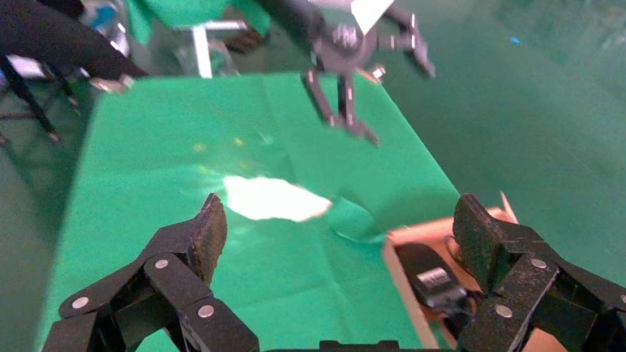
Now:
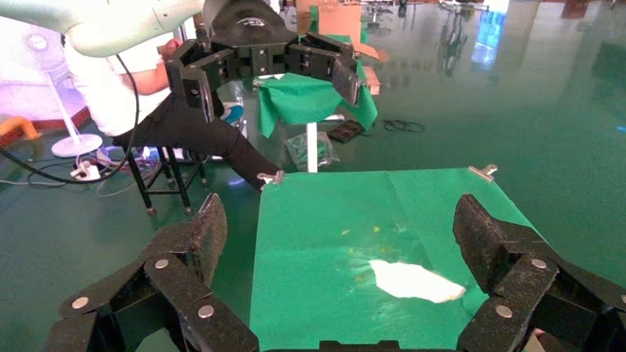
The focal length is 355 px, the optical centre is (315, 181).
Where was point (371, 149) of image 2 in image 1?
[274, 61]
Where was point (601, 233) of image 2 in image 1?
[488, 140]
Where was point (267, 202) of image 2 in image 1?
[103, 116]
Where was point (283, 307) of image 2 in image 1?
[104, 244]
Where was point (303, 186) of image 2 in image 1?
[155, 95]
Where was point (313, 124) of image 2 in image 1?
[200, 29]
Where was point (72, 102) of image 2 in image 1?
out of view
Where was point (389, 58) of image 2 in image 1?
out of view
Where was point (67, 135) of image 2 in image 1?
out of view
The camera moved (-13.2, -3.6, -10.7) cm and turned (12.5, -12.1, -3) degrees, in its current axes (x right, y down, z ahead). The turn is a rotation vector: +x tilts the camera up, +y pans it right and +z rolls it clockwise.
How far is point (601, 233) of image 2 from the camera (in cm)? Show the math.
Same point in image 1: (488, 140)
Lens distortion: small
With the camera's turn undone = (488, 140) rotated by (-12.5, 12.1, 3) degrees = (594, 230)
Shift in x = 594 − 601 = -7 px, too small to triangulate
Depth by eye ≈ 177.1 cm
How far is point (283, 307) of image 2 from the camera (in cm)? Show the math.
Same point in image 1: (104, 244)
Lens distortion: small
With the camera's turn undone = (104, 244) rotated by (-12.5, 12.1, 3) degrees = (182, 309)
Shift in x = 182 − 283 = -101 px
Pixels from centre = 182 − 315 = -133 px
Depth = (focal length × move right − pixels from centre × move ahead) / shift = (355 × (-13.2) − (-133) × (-10.7)) / (-101) = (-4686 − 1423.1) / (-101) = -6109.1 / (-101) = 60.5 cm
